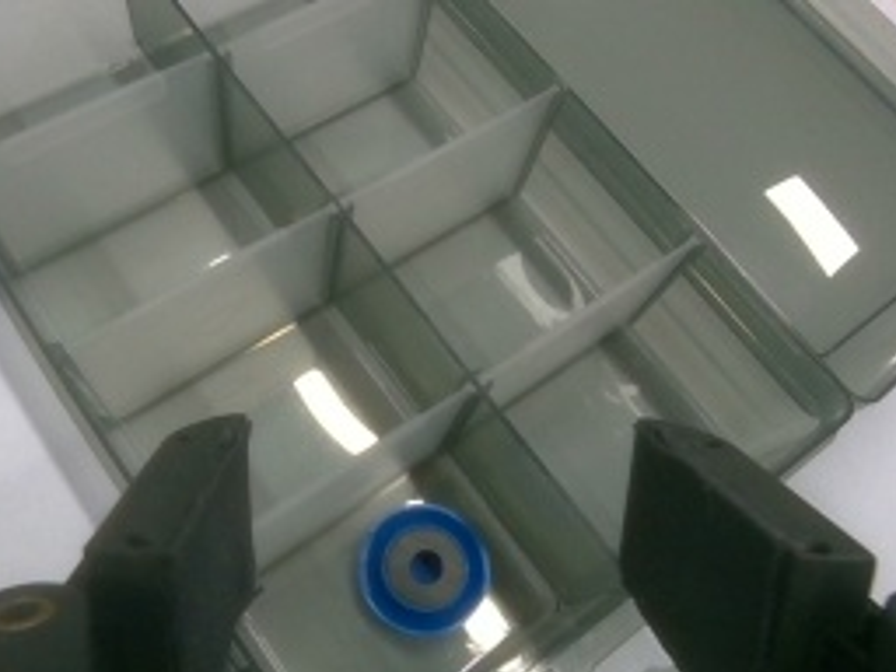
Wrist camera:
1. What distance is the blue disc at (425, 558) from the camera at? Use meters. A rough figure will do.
0.17 meters
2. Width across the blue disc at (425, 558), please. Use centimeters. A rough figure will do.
3 centimeters
